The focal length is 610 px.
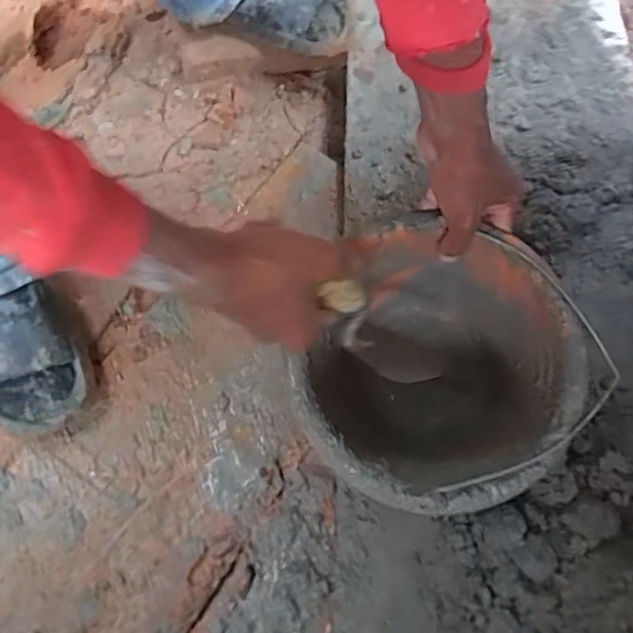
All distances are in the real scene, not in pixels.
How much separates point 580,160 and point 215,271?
0.664 metres

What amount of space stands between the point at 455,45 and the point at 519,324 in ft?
1.013

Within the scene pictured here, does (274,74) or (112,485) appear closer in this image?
(112,485)

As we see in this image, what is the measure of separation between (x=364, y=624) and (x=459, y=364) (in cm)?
27.8

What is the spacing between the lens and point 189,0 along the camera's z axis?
0.793 meters

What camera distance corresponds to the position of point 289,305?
1.350 feet

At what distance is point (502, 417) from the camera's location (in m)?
0.665

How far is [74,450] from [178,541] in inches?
5.88

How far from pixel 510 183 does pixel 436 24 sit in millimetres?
189

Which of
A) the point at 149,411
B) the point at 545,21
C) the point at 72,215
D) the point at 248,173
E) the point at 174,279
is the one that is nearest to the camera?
the point at 72,215

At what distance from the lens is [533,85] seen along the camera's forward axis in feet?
2.950

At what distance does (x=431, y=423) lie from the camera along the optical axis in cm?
73.2

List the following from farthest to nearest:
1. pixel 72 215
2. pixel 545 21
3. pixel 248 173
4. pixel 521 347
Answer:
pixel 545 21 > pixel 248 173 > pixel 521 347 > pixel 72 215

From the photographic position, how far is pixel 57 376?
0.667m

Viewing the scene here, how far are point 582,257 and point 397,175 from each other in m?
0.264

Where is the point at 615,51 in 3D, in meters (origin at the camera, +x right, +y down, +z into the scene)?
(0.477, -0.422, 0.935)

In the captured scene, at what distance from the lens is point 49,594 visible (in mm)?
631

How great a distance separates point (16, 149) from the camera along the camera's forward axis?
27.6 cm

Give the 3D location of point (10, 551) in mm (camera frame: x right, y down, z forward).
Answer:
(-310, 235, 640)

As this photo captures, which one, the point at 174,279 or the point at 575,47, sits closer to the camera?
the point at 174,279

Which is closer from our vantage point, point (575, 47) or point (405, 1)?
point (405, 1)

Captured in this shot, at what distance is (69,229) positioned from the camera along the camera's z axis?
0.959 ft

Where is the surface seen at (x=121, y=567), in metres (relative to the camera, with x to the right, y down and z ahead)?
(-0.198, 0.252, 0.646)
